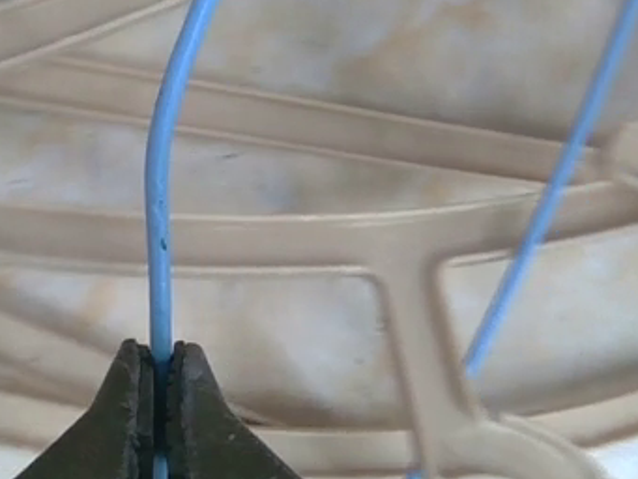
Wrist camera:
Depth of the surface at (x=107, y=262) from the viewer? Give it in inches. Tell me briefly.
The surface at (x=107, y=262) appears at a camera distance of 9.2 in.

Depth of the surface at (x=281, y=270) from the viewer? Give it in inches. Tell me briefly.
The surface at (x=281, y=270) appears at a camera distance of 9.9 in.

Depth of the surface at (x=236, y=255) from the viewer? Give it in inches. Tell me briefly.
The surface at (x=236, y=255) appears at a camera distance of 9.7 in.

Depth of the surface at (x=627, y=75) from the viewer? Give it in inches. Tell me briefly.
The surface at (x=627, y=75) appears at a camera distance of 11.4 in.

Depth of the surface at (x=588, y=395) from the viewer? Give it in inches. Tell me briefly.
The surface at (x=588, y=395) appears at a camera distance of 11.7 in.

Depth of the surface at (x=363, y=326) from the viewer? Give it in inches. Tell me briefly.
The surface at (x=363, y=326) appears at a camera distance of 10.5 in.

